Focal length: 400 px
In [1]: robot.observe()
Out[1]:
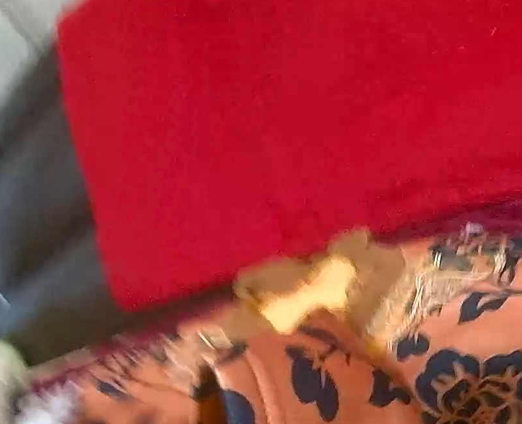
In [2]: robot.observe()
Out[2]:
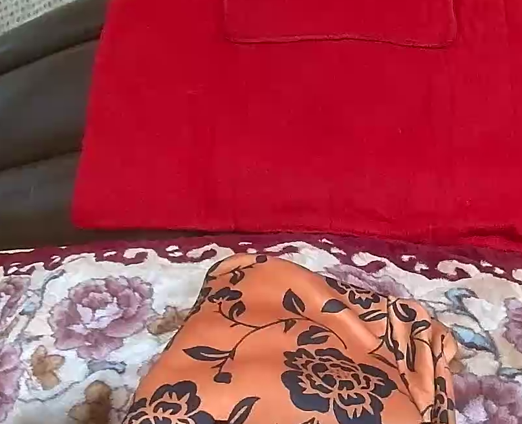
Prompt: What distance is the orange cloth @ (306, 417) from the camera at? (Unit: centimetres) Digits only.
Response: 21.1

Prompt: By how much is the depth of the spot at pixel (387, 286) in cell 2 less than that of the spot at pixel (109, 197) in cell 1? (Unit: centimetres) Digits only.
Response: 8.1

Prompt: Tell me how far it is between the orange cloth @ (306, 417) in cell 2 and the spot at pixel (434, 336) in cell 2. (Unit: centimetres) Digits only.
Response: 12.8

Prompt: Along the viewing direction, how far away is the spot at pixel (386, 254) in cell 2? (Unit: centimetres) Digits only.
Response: 47.3

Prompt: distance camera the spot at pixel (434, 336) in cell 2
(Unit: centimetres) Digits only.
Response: 27.3

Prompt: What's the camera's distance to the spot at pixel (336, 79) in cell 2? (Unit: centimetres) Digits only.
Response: 57.1

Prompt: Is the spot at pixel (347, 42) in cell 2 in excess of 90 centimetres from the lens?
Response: No.

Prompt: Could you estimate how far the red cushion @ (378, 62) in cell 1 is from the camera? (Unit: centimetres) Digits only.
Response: 35.7

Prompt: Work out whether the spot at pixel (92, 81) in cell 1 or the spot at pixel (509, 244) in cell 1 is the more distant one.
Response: spot at pixel (92, 81) in cell 1

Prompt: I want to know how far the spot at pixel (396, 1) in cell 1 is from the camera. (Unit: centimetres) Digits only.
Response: 34.6

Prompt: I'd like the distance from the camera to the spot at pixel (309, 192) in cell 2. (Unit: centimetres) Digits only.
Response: 55.7

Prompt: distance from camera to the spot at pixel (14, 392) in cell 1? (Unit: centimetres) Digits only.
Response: 54.1

